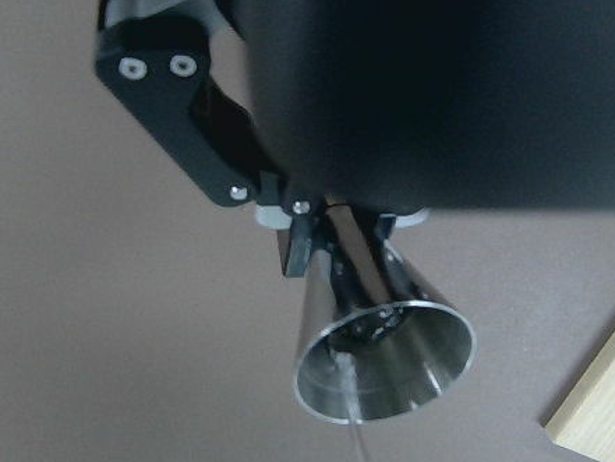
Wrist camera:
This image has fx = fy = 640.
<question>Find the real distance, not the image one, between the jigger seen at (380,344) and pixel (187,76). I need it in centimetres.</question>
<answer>My estimate is 9.5 cm.</answer>
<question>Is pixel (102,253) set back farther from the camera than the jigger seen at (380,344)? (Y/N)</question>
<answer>Y</answer>
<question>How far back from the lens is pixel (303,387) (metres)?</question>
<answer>Around 0.175 m.</answer>
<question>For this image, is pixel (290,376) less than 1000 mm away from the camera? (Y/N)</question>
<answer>Y</answer>
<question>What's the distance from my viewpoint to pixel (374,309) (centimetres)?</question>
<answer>Around 15.6 cm.</answer>
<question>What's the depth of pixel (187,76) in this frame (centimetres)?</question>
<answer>Pixel (187,76) sits about 13.4 cm away.</answer>
